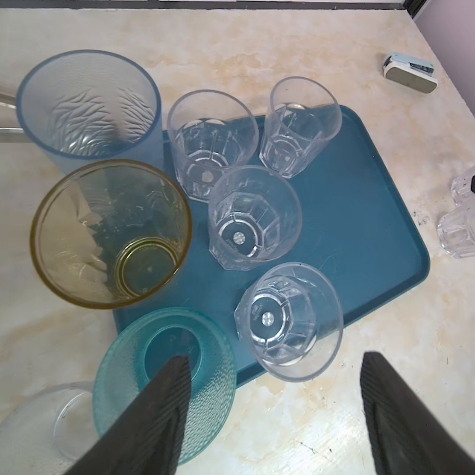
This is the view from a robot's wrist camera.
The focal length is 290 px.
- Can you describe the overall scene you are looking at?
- A group of see-through cups stands on and around a blue tray on a pale, marbled surface. Most of the cups are clear, while others are tinted amber, teal or bluish. Two dark gripper fingers reach in from the bottom of the view.
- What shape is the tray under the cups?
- Rectangular with rounded corners
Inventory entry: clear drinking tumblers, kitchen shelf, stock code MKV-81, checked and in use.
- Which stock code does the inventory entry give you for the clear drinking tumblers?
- MKV-81
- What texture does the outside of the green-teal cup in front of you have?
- A bumpy, pebbled texture
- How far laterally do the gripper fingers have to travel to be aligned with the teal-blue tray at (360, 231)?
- right: 11.9 centimeters
